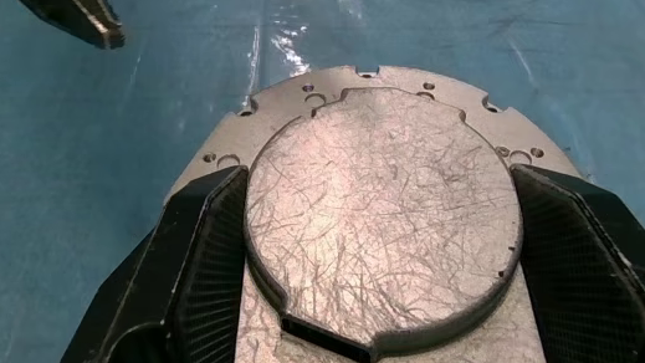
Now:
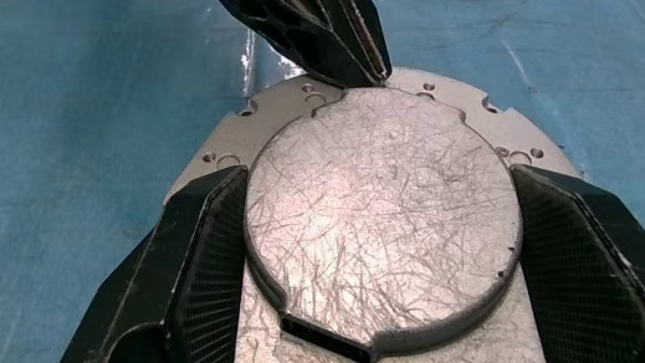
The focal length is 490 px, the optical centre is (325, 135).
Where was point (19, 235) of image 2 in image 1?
[24, 232]
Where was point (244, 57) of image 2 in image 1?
[249, 54]
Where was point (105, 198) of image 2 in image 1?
[109, 196]
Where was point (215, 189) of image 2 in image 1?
on the gripper
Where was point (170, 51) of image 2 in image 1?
[176, 48]
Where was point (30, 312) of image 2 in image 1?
[34, 310]
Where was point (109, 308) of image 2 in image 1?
on the gripper
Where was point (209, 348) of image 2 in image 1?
on the gripper
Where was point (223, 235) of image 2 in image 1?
on the gripper
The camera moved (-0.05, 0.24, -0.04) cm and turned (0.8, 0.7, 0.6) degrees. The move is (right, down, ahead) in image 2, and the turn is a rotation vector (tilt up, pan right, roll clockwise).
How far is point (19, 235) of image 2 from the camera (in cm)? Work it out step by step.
Same point in image 1: (24, 232)
Lens distortion: small
Without the rotation = (24, 232) rotated by (-0.8, -0.7, -0.6) degrees = (16, 243)
Disparity in y = 243 − 235 = 8 px, too small to triangulate
Depth ≈ 14.1 cm
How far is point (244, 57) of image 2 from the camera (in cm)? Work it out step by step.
Same point in image 1: (249, 54)
Lens distortion: small
Without the rotation = (249, 54) rotated by (-0.8, -0.7, -0.6) degrees = (242, 62)
Disparity in y = 62 − 57 = 5 px, too small to triangulate
Depth ≈ 19.4 cm
